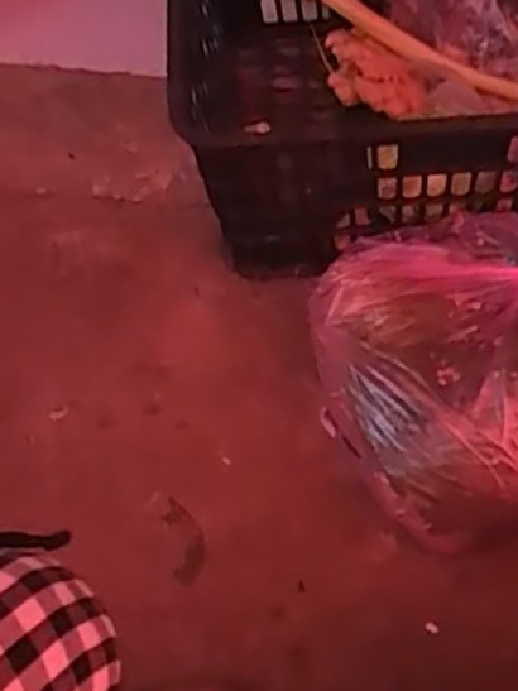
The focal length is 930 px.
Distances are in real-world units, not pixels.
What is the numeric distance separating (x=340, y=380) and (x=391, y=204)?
0.641 ft

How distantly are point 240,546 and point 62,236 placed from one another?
0.416 metres

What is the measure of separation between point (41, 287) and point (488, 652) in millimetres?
600

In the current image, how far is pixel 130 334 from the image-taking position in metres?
1.006

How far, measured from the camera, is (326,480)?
88.8 cm

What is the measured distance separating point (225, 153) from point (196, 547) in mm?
357

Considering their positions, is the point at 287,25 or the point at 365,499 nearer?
the point at 365,499

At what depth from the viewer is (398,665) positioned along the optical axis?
2.668 feet

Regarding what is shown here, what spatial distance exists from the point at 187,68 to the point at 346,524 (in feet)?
1.408

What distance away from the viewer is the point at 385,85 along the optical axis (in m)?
0.991

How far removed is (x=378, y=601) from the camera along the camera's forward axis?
832 millimetres

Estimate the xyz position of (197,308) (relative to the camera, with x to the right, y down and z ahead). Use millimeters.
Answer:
(-64, -39, 1024)

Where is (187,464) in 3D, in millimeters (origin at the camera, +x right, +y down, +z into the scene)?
(-68, 116, 916)

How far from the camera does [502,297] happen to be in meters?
0.764

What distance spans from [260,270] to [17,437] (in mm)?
301

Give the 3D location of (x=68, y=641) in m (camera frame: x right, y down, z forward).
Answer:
(-0.076, 0.120, 0.385)

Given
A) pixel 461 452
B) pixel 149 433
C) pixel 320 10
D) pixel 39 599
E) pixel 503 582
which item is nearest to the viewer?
pixel 39 599

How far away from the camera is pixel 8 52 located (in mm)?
1306

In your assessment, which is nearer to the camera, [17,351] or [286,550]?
[286,550]

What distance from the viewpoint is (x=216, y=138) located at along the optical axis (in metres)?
0.772

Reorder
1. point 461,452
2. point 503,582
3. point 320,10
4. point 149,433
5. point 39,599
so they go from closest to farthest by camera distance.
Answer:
point 39,599, point 461,452, point 503,582, point 149,433, point 320,10

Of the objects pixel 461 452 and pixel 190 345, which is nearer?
pixel 461 452

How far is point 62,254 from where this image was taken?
1.056 metres
